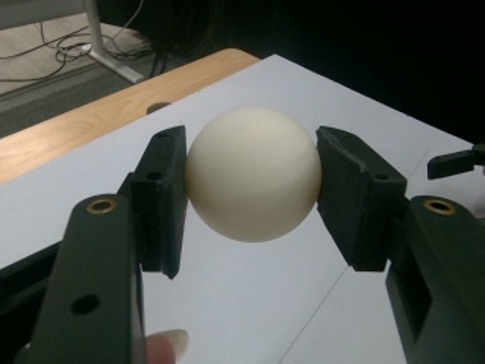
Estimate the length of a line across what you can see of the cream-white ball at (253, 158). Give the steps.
True size ≈ 4.4 cm
Endpoints: (253, 108), (253, 241)
Apparent size = 241 - 108 = 133 px
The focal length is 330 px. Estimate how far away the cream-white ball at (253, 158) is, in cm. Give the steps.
Depth = focal length · true size / apparent size = 330 · 4.4 / 133 = 10.9 cm
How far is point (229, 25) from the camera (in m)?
1.489
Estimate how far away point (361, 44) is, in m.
1.123
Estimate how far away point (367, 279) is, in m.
0.291
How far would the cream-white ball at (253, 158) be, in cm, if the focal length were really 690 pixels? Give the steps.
Depth = focal length · true size / apparent size = 690 · 4.4 / 133 = 22.8 cm
